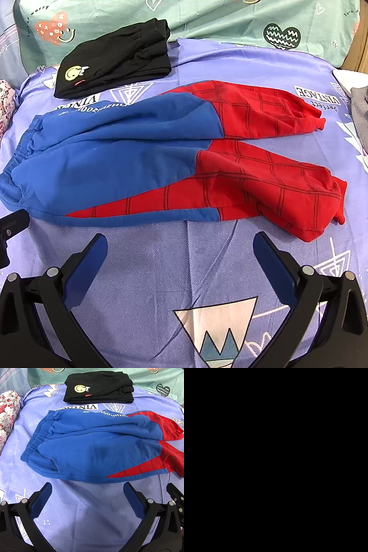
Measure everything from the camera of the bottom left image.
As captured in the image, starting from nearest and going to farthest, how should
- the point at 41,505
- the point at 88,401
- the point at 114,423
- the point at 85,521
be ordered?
the point at 41,505, the point at 85,521, the point at 114,423, the point at 88,401

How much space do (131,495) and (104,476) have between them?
0.377 ft

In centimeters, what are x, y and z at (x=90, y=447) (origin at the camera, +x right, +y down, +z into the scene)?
(-0.3, -3.1, 21.2)

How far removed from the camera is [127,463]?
0.683 feet

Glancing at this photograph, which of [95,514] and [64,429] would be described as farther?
[64,429]

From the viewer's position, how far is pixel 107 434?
0.733 ft

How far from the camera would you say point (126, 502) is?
181mm

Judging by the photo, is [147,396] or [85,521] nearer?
[85,521]

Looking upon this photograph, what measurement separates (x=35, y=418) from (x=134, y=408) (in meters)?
0.42

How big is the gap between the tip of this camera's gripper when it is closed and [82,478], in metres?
0.07

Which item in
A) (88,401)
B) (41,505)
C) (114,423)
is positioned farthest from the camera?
(88,401)

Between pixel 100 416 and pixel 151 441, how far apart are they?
0.18m

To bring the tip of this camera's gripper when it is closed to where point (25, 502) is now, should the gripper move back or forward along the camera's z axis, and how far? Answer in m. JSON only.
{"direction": "back", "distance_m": 0.074}

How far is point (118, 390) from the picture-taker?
24.6cm

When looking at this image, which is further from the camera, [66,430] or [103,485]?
[66,430]

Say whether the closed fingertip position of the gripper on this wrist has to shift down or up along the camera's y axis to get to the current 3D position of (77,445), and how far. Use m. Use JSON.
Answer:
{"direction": "up", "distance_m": 0.068}

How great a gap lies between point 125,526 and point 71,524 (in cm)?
13.3

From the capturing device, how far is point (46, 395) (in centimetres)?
32.8

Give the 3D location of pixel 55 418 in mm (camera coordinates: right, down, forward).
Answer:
(-117, -136, 243)

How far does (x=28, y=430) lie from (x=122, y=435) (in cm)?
35.3

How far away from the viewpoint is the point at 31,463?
0.678 ft

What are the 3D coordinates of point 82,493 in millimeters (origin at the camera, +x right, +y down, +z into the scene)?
(-23, 79, 195)

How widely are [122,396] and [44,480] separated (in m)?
0.40

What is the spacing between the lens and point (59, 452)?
21.2 centimetres

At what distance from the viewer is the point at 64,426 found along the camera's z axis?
23.6 cm

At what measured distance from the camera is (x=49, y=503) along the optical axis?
0.19 meters

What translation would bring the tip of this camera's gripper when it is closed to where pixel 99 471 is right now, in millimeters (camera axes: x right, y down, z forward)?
(26, -5, 73)
